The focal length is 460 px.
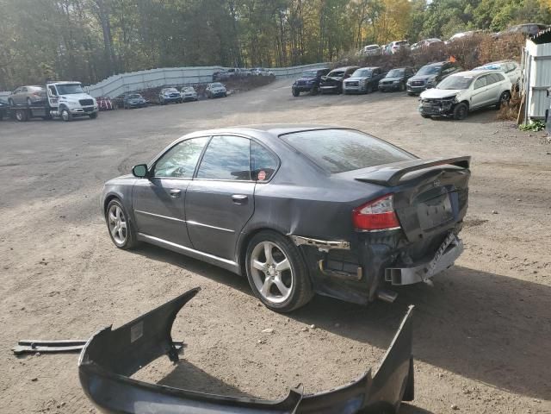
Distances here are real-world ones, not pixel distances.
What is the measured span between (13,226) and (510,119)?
1577 cm

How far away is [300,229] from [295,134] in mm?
1149

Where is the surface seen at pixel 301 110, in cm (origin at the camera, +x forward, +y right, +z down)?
(2508, 143, -522)

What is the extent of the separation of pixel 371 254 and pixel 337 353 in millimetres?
788

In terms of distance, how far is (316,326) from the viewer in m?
3.88

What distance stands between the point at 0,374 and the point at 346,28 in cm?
8015

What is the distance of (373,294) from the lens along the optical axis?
11.5 ft

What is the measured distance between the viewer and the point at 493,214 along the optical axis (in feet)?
22.0

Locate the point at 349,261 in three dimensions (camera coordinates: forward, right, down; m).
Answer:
(3.50, 0.56, 0.41)

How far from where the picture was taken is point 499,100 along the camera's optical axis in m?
18.6

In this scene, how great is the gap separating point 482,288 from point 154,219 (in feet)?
11.6

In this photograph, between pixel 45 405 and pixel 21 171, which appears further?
pixel 21 171

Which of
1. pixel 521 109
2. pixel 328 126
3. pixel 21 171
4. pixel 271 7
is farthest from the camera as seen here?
pixel 271 7

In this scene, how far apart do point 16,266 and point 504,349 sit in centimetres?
545

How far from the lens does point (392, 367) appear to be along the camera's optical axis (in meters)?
2.52

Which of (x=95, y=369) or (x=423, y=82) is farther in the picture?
(x=423, y=82)

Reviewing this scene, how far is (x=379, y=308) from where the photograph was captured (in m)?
4.12

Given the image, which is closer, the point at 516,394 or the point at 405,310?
the point at 516,394

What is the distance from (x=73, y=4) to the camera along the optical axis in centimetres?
5172

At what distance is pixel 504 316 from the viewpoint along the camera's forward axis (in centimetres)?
383

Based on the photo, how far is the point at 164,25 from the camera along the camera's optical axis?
2383 inches

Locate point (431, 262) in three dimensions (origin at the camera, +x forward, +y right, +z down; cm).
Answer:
(363, 123, 44)

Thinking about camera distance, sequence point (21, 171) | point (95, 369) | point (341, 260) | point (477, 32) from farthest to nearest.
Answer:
point (477, 32), point (21, 171), point (341, 260), point (95, 369)
